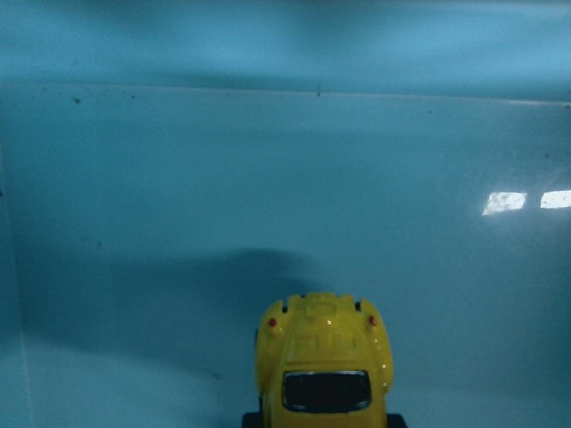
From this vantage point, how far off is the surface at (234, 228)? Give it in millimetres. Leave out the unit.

178

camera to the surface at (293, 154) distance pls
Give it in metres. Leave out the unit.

0.170

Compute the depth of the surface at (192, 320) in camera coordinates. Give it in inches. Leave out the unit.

7.4

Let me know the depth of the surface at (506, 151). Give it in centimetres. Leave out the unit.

16.5

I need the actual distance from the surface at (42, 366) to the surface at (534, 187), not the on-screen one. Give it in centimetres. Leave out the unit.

23.6

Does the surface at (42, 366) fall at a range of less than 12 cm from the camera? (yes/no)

no

